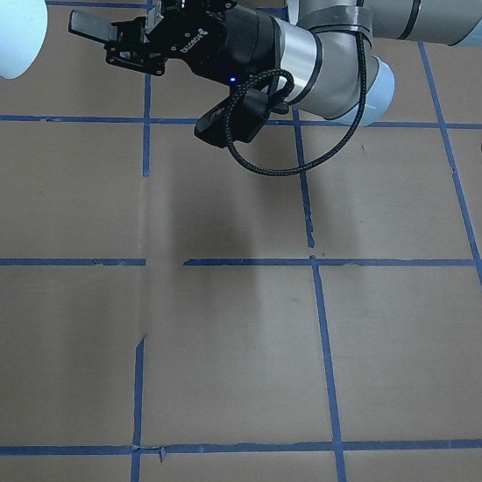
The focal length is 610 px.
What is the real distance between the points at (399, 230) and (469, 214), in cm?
11.3
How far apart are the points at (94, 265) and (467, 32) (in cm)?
54.9
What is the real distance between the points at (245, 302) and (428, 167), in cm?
36.5
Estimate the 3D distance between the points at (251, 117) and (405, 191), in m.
0.50
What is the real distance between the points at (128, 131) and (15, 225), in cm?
22.3
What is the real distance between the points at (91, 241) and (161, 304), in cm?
13.6
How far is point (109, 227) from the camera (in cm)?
87.2
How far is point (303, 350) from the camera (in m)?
0.80
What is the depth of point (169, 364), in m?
0.78
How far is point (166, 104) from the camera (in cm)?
98.8
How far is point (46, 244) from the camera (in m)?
0.86
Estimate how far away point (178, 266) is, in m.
0.85
